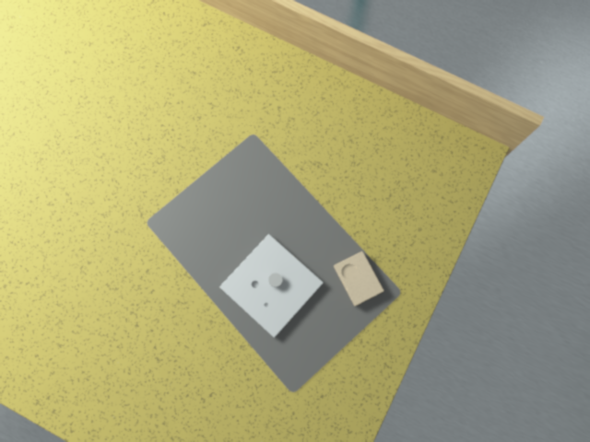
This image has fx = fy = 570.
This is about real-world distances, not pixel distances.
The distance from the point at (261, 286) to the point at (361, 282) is 0.206m.
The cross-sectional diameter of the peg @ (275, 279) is 0.028m.
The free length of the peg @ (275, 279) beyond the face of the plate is 0.012m.
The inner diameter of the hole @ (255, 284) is 0.016m.
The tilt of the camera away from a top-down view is 13°.
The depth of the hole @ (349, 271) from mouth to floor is 0.003m.
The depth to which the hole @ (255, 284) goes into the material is 0.006m.
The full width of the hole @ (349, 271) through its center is 0.033m.
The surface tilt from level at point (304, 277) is 0°.
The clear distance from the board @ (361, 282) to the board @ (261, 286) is 0.036m.
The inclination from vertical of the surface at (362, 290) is 90°.
